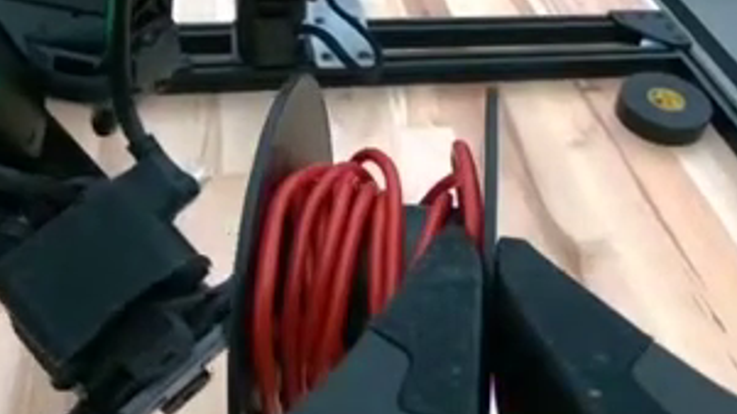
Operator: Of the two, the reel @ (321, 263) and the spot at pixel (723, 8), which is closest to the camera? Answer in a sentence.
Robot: Checking the reel @ (321, 263) against the spot at pixel (723, 8), the one with less depth is the reel @ (321, 263).
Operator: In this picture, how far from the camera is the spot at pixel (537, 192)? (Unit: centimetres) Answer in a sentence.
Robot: Relative to the camera, the spot at pixel (537, 192) sits at a depth of 57.9 cm.
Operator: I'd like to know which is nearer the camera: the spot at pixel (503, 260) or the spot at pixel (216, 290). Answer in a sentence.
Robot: Of the spot at pixel (503, 260) and the spot at pixel (216, 290), the shallower in depth is the spot at pixel (503, 260).
